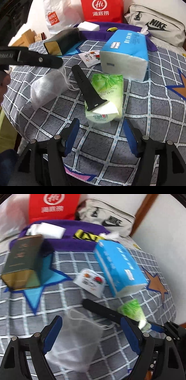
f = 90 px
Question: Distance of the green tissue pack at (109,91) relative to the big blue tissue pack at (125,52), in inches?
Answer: About 2.8 in.

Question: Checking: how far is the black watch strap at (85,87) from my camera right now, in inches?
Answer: About 5.7 in.

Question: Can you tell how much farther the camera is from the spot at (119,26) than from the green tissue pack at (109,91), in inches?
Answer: About 8.7 in.

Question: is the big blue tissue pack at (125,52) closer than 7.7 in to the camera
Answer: Yes.

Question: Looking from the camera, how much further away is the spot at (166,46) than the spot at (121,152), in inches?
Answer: About 6.0 in.

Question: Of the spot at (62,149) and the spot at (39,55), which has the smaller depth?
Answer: The spot at (62,149).

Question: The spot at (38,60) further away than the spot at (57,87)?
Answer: No.

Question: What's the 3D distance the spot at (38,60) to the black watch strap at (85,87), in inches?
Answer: About 3.3 in.

